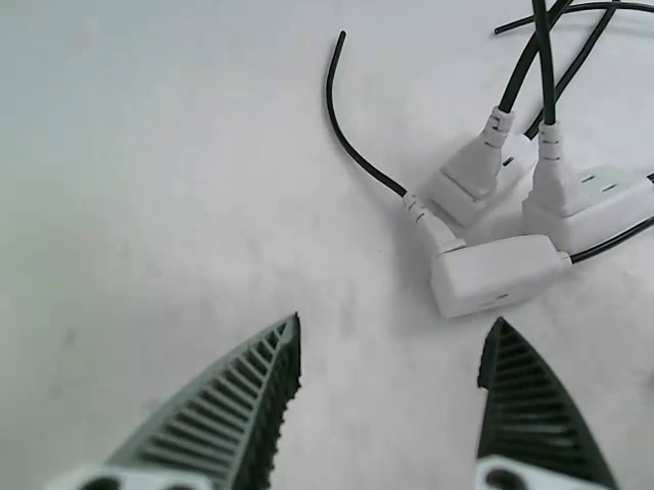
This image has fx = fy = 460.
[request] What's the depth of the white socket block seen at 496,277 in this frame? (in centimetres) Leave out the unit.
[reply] 20.1
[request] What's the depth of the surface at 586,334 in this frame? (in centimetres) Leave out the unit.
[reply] 20.6
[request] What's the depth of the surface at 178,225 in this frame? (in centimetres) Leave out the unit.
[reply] 25.7
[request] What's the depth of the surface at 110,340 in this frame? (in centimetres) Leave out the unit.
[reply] 23.2
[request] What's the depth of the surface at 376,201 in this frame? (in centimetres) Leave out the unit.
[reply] 24.3
